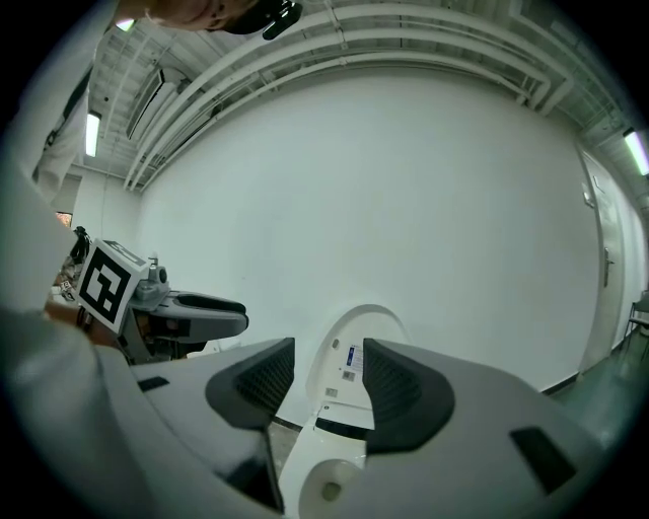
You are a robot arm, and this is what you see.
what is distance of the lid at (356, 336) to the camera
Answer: approximately 57 centimeters
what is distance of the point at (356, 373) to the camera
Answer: approximately 53 centimeters
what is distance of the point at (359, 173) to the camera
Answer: approximately 66 centimeters
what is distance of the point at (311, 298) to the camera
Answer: approximately 70 centimeters
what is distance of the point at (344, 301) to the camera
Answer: approximately 66 centimeters
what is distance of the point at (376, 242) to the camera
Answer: approximately 63 centimeters
